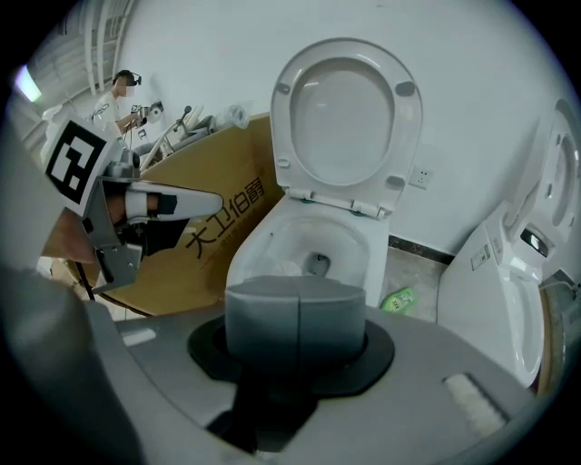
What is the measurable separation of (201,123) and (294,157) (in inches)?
13.65

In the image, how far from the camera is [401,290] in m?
0.53

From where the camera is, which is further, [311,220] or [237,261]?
[311,220]

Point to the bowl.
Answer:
(309, 250)

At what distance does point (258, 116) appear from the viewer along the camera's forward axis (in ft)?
1.30

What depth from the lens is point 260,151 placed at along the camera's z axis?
1.448 ft

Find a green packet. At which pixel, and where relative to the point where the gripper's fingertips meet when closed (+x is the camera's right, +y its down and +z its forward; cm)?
(398, 299), offset (48.3, 26.4, 38.1)

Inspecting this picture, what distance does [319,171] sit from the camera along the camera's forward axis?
35.7 cm

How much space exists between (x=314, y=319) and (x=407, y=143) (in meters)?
0.34

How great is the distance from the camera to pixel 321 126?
281 mm

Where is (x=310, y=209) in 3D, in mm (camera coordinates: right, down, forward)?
(52, -63, 429)

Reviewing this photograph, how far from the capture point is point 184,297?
1.066 ft

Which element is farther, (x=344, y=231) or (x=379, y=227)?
(x=344, y=231)

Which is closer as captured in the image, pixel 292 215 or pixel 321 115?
pixel 321 115

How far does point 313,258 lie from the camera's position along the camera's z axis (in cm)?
57.8

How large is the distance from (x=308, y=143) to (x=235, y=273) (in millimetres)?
378

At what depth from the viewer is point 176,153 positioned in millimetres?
218

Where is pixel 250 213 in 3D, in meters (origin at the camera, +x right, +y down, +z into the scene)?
(-0.162, -0.057, 0.496)

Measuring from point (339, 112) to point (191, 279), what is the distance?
1.927 ft
